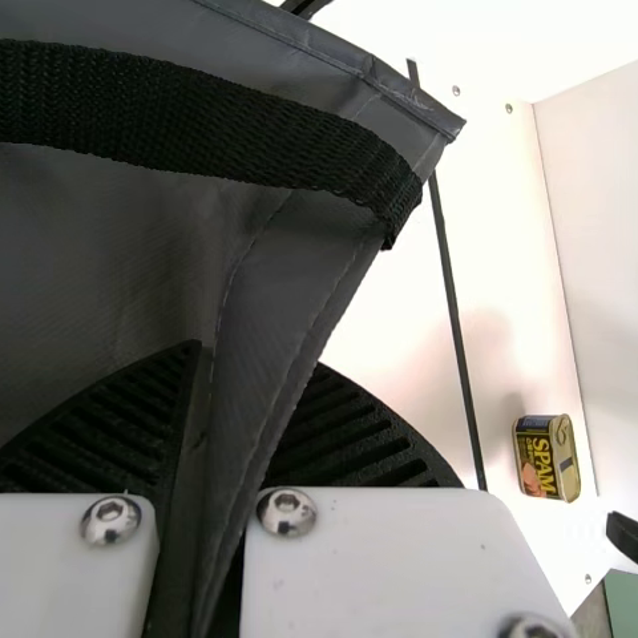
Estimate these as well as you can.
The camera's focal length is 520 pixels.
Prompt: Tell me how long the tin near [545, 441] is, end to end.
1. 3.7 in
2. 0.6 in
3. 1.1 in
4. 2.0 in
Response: 1.

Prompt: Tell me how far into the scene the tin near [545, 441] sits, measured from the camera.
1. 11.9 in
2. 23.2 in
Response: 2.

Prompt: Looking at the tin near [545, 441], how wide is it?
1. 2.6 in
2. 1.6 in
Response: 1.

